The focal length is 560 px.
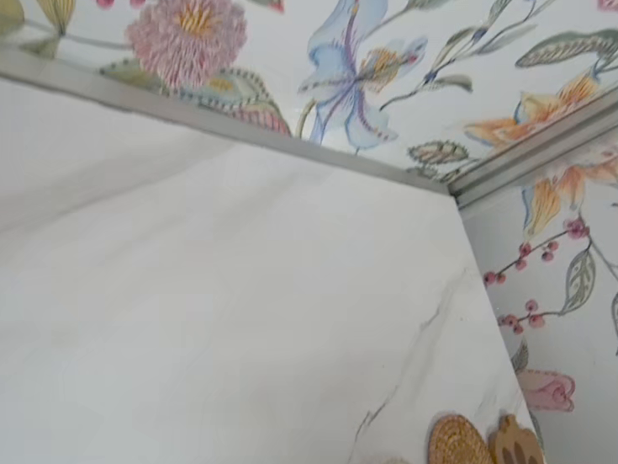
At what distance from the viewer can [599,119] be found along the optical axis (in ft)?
2.214

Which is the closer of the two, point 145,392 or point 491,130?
point 145,392

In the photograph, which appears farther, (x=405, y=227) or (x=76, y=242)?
(x=405, y=227)

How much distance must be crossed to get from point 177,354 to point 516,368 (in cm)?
53.0

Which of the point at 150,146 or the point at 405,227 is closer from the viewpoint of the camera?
the point at 150,146

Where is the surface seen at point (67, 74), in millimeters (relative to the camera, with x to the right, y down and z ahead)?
(-162, -97, 370)

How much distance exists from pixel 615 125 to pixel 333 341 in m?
0.432

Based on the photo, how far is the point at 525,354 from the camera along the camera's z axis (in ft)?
2.370

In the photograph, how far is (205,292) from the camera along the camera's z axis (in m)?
0.363

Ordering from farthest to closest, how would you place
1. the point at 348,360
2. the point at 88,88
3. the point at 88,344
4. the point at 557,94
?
the point at 557,94 → the point at 348,360 → the point at 88,88 → the point at 88,344

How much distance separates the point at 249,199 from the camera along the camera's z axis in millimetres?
433

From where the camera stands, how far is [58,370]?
26.9 cm

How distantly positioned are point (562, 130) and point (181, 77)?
1.532 ft

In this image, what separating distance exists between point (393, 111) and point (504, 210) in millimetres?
242

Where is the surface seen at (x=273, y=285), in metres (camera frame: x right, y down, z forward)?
(-0.028, 0.038, 0.414)

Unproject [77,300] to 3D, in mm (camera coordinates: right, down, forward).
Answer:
(-125, 35, 293)

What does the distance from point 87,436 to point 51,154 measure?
151mm

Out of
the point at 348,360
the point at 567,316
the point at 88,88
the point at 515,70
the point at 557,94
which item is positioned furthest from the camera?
the point at 567,316

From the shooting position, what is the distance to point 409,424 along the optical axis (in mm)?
469

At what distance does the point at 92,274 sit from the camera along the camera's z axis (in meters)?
0.306

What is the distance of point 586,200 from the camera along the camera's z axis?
2.288 ft

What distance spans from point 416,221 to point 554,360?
24.8 cm

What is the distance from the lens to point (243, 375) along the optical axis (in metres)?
0.357
